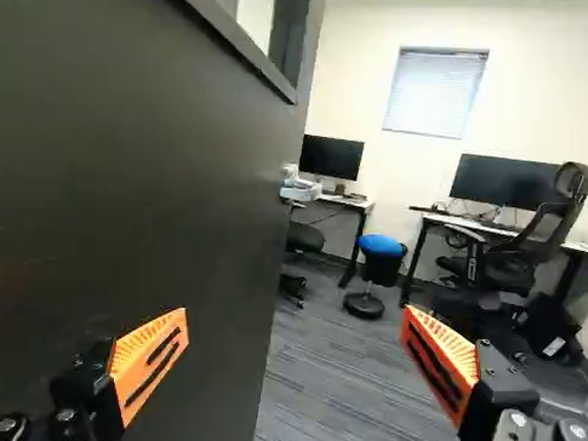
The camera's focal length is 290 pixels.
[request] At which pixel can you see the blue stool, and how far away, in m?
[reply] (382, 246), 1.96 metres
